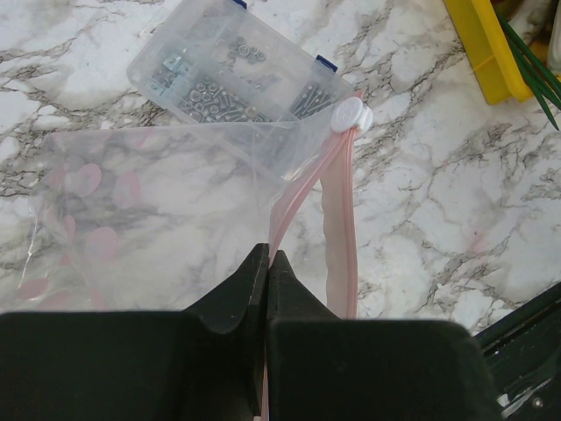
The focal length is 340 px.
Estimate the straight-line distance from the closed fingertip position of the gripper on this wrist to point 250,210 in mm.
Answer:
236

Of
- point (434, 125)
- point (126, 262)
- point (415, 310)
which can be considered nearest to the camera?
point (126, 262)

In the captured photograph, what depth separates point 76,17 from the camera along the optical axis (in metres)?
0.375

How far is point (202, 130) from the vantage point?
1.251ft

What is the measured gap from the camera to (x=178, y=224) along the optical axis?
36.8cm

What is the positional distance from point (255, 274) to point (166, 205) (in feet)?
0.935

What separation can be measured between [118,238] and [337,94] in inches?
11.11

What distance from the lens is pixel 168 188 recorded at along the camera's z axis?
37.1 centimetres

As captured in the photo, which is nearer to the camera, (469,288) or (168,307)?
(168,307)

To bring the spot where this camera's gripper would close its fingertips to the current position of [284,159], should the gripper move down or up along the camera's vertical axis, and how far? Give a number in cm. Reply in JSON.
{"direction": "up", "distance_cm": 8.0}

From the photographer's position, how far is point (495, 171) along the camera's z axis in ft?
1.426

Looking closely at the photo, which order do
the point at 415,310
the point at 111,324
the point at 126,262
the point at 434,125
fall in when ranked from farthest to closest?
the point at 434,125, the point at 415,310, the point at 126,262, the point at 111,324

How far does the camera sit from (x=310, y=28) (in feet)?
1.365

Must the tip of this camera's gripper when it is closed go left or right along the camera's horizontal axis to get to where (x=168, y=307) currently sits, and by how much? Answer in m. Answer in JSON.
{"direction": "left", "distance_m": 0.113}

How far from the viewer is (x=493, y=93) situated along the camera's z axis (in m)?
0.426

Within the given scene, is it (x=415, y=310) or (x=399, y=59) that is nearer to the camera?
(x=415, y=310)

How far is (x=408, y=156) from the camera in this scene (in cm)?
41.8

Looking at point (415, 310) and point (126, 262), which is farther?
point (415, 310)

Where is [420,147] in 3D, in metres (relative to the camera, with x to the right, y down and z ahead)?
(0.170, -0.083, 0.422)

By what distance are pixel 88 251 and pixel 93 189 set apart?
64 millimetres

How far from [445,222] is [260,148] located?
0.789 feet

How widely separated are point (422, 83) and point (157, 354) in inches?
18.78

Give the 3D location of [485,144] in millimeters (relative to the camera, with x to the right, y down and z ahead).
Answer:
(260, -90, 436)

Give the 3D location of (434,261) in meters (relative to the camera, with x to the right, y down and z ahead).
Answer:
(0.182, 0.056, 0.409)

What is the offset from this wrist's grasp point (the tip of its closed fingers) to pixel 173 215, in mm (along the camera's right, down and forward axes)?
(-111, -18, 219)

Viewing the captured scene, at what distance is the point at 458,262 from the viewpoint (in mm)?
414

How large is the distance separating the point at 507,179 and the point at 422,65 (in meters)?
0.183
